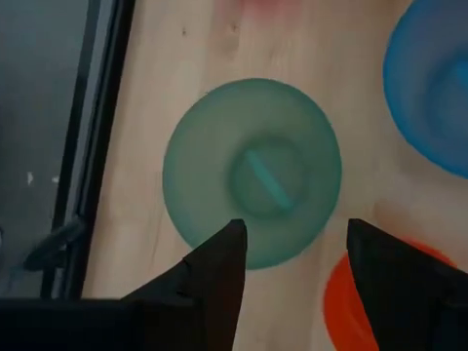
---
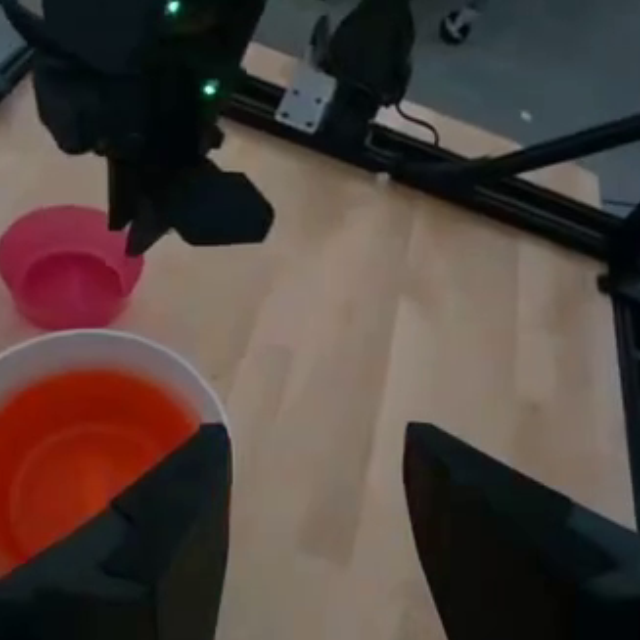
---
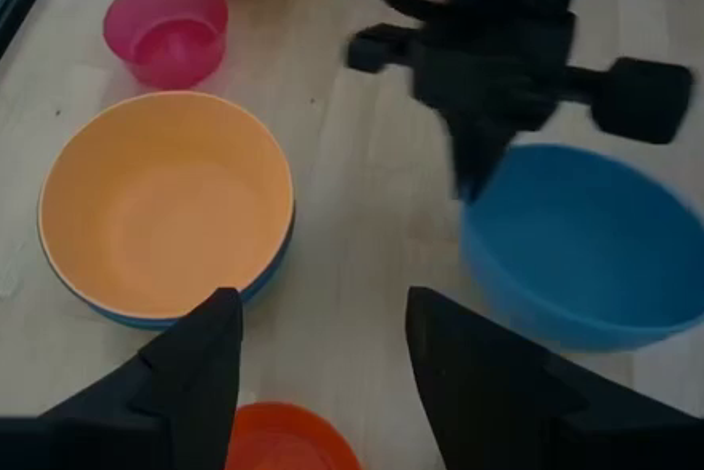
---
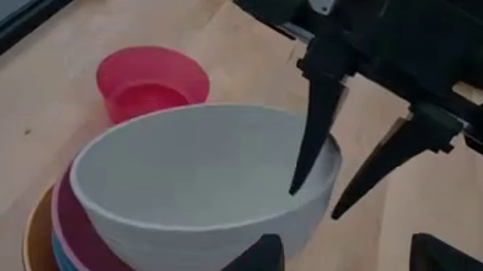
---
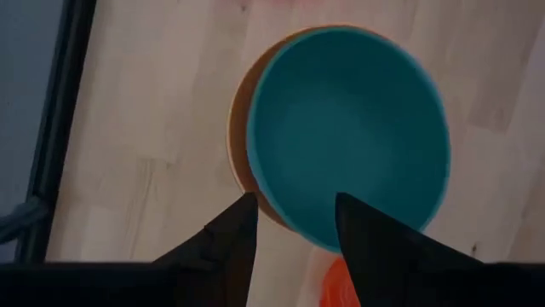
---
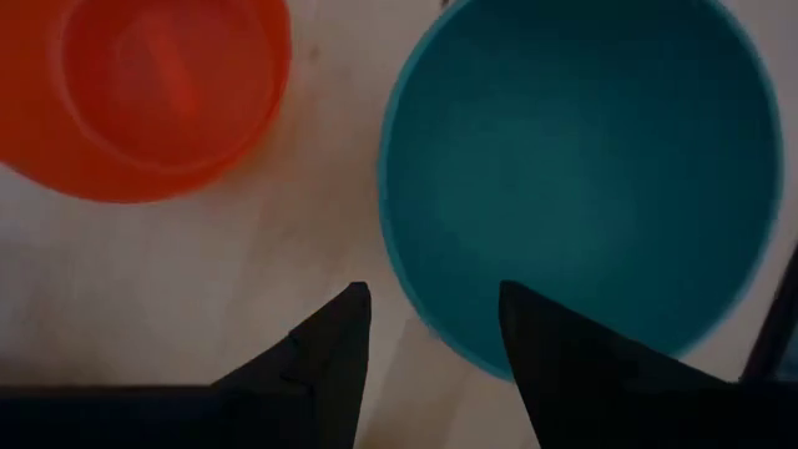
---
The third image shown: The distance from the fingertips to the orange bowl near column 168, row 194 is 30.8 cm.
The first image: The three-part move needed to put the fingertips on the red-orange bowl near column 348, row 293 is 6.1 cm to the right, 14.7 cm down and 14.4 cm forward.
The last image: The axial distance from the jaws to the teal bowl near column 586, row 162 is 10.0 cm.
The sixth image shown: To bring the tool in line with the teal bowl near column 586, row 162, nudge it right.
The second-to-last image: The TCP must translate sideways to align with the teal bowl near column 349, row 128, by 5.3 cm to the right.
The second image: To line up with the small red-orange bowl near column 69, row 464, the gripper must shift left.
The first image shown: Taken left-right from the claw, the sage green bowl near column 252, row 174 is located 3.3 cm to the left.
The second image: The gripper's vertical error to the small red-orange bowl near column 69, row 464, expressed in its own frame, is 13.4 cm down.
